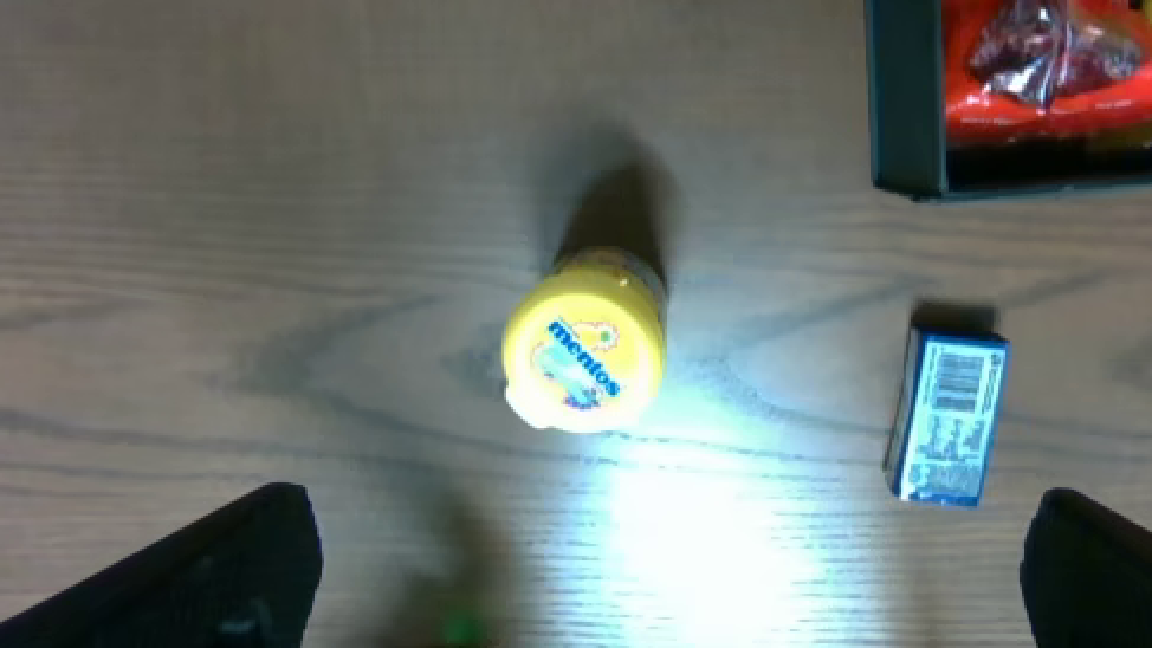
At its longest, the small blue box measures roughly 76 mm.
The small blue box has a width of 41 mm.
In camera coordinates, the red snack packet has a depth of 280 mm.
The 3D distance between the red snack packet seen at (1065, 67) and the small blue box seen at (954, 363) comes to 127 mm.
